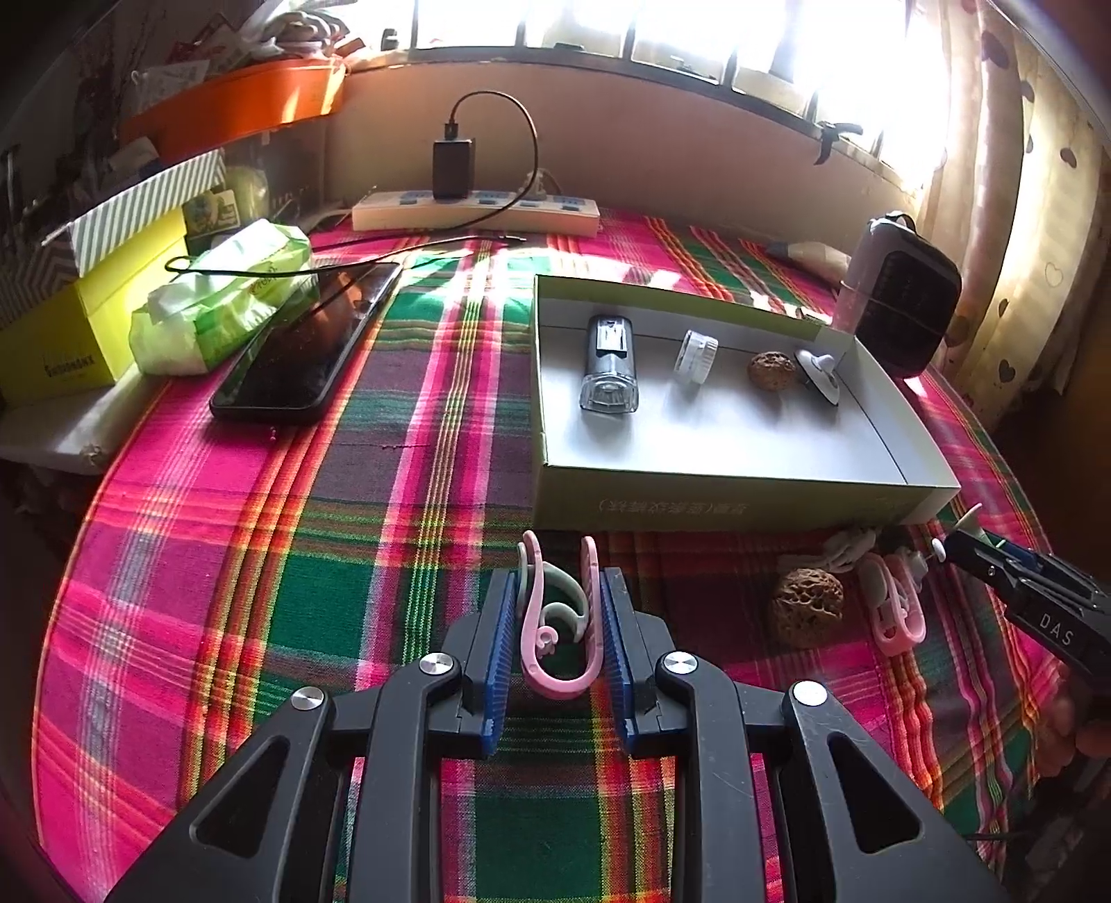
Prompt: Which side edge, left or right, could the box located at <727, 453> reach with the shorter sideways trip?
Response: Right.

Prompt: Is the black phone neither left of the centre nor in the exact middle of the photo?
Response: No.

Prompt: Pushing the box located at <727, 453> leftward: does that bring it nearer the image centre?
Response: Yes.

